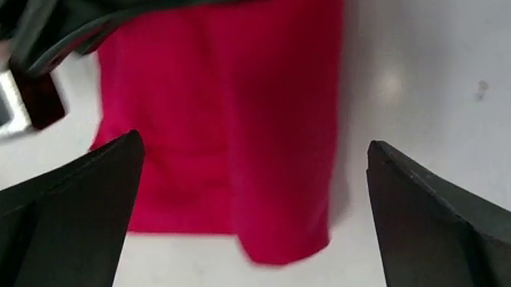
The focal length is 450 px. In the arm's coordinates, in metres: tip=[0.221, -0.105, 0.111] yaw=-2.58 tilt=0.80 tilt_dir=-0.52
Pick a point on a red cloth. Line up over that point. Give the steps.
Red cloth: at (226, 87)
Where the gripper would land: (328, 103)
Gap right in the image: about -0.042 m
Gap up in the image: about 0.008 m
Image right, in the arm's axes = (cos(yaw), sin(yaw)) = (cos(-2.58), sin(-2.58)) = (-0.846, -0.533)
Image up, in the arm's axes = (-sin(yaw), cos(yaw)) = (0.533, -0.846)
Move = gap right * image right + gap up * image up = -0.042 * (-0.846, -0.533) + 0.008 * (0.533, -0.846) = (0.040, 0.016) m
Goal = tip + move = (0.221, -0.105) + (0.040, 0.016) = (0.261, -0.089) m
Length of the move = sqrt(0.040^2 + 0.016^2) = 0.043 m
Lined up before moving (within 0.02 m)? 0.043 >= 0.02, so no
